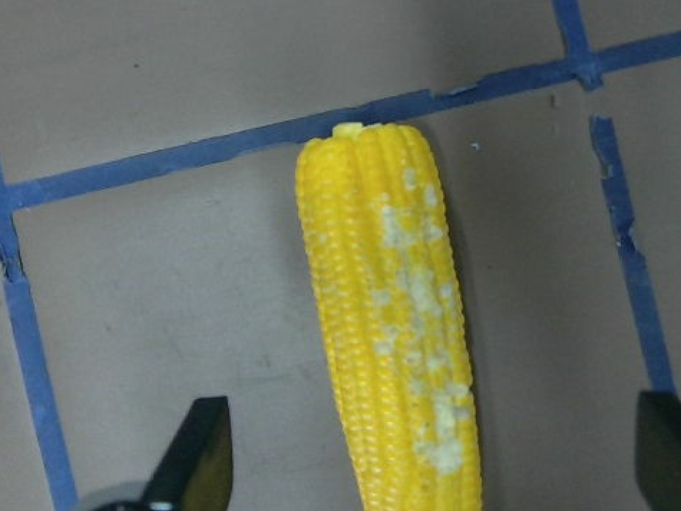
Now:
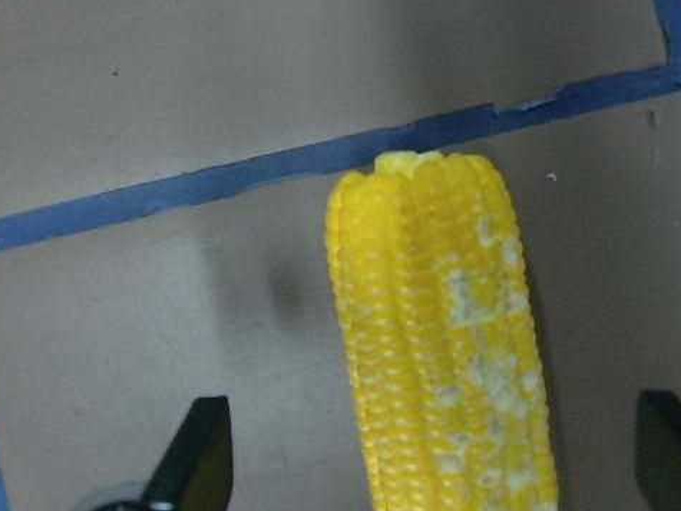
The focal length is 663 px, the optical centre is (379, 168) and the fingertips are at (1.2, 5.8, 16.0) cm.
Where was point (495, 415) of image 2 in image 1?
[416, 313]
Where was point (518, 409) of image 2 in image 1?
[435, 310]
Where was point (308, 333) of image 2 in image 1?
[287, 266]
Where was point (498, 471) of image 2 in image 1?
[419, 353]
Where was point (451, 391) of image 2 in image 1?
[384, 294]
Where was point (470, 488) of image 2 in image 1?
[399, 366]
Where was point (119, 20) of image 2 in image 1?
[139, 25]
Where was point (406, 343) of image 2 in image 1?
[351, 260]
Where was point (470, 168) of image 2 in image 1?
[400, 134]
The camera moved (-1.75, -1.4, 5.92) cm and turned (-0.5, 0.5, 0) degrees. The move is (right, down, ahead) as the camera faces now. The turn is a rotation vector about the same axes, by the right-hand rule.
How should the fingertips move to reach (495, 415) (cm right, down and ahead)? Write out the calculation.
Same point in image 1: (416, 313)
Lens distortion: small
Corrected for the turn = (416, 313) rotated by (0.5, -0.5, 0) degrees = (410, 307)
Parallax in y = 307 - 415 = -108 px
Pixels from centre = 307 - 168 = 139 px
Depth = (focal length * move down - pixels from centre * move ahead) / parallax = (663 * (-1.4) - 139 * 5.92) / (-108) = (-928.2 - 822.88) / (-108) = -1751.08 / (-108) = 16.2 cm
Right of the camera = (x - centre x) * depth / focal length = (495 - 379) * 16.2 / 663 = 2.8 cm
Down from the camera = (y - centre y) * depth / focal length = (415 - 168) * 16.2 / 663 = 6.0 cm
Offset = (right, down, depth) - fingertips = (2.8, 6.0, 16.2) - (1.2, 5.8, 16.0) = (1.6, 0.2, 0.2) cm
Would closing now pinch that exact spot? yes
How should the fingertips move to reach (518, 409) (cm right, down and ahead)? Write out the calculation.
Same point in image 1: (435, 310)
Lens distortion: small
Corrected for the turn = (435, 310) rotated by (0.5, -0.5, 0) degrees = (429, 304)
Parallax in y = 304 - 409 = -105 px
Pixels from centre = 304 - 168 = 136 px
Depth = (focal length * move down - pixels from centre * move ahead) / parallax = (663 * (-1.4) - 136 * 5.92) / (-105) = (-928.2 - 805.12) / (-105) = -1733.32 / (-105) = 16.5 cm
Right of the camera = (x - centre x) * depth / focal length = (518 - 379) * 16.5 / 663 = 3.5 cm
Down from the camera = (y - centre y) * depth / focal length = (409 - 168) * 16.5 / 663 = 6.0 cm
Offset = (right, down, depth) - fingertips = (3.5, 6.0, 16.5) - (1.2, 5.8, 16.0) = (2.3, 0.2, 0.5) cm
Would closing now pinch that exact spot? maybe
